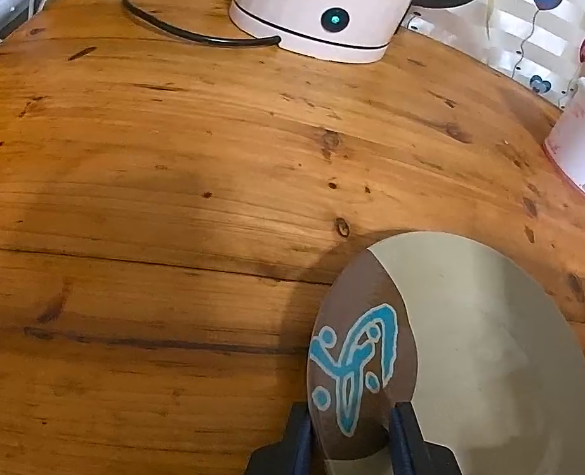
Input: Tell me how far into the scene the green plate @ (484, 373) sits, measured from the camera.
Output: 14.3 centimetres
Input: Tell me the distance from the viewpoint to the table @ (97, 208).
Output: 15.2 centimetres
Input: which one is more distant point (362, 226) or point (146, 312)
Output: point (362, 226)
Input: Compute the depth of point (283, 370) in camera coordinates.
Output: 13.2 centimetres
Input: Guess how far point (426, 153) is from the lens.
Output: 24.2 centimetres
